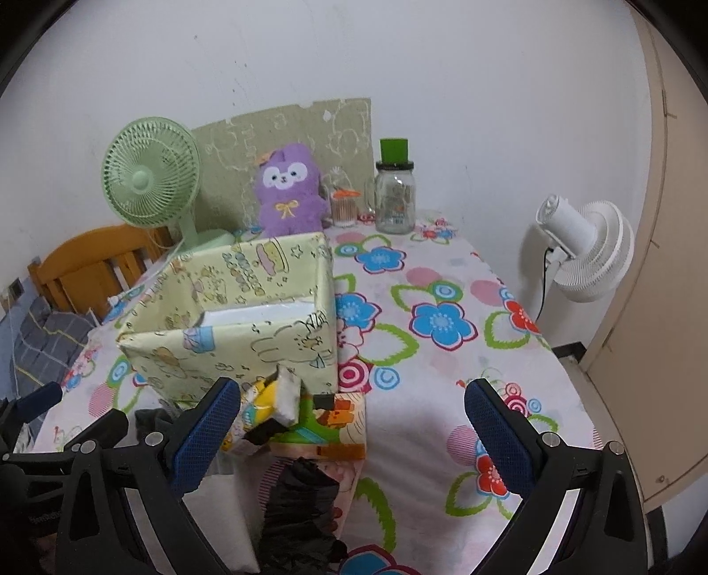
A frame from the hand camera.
What is the distance between pixel [552, 219] and pixel [180, 146], measured point to point in m? Tell me briefly. Answer: Approximately 0.760 m.
Less than 0.9 m between the lens and pixel [409, 147]? Reply YES or NO. Answer: YES
Estimate the camera's range to pixel [552, 219]. (in m) Tell me briefly. Answer: 0.476 m or so.
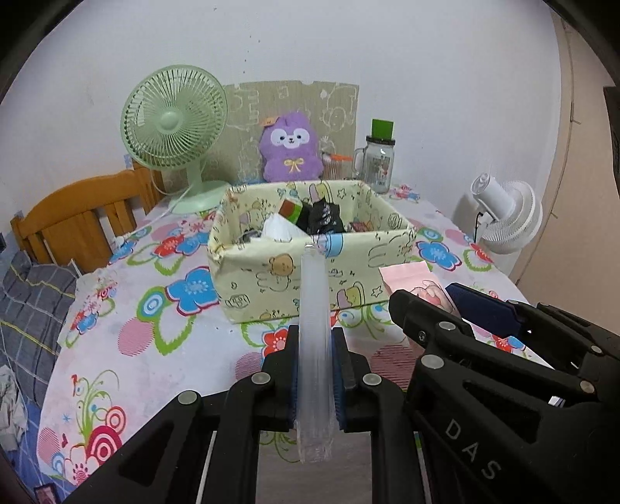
What is the distance between pixel [157, 319] and pixel [341, 134], measured point to point in m? Tell me briefly. Answer: Approximately 0.614 m.
Less than 0.06 m between the lens and pixel [337, 461]? Reply YES or NO. Answer: NO
Estimate the camera's range to pixel [344, 239]. (in m) Tell me briefly. Answer: 0.199 m or so.
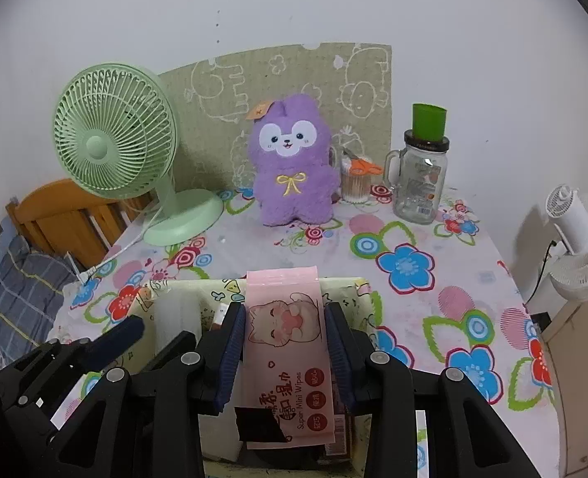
What is the distance between pixel [488, 331] and pixel [362, 326], measured point to point in m? Tell me briefly. Answer: Approximately 0.198 m.
Less than 0.8 m between the lens and pixel [283, 28]? Reply YES or NO. Answer: YES
Estimate the camera's range to pixel [255, 186]. (in m) Tell me briefly. Answer: 0.404 m or so.
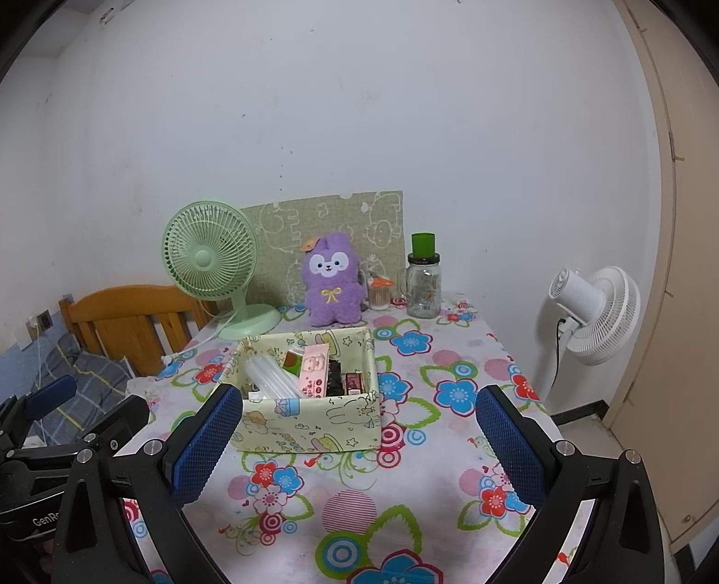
What is the distance between pixel [338, 541] and pixel [233, 401], measured point to point in m? Tell me briefly. Answer: Approximately 0.229 m.
Less than 0.3 m between the lens and pixel [263, 204]? Reply YES or NO. Answer: NO
Estimate the camera's range to pixel [309, 125]. (in m) Tell me briefly. Answer: 0.611 m or so.
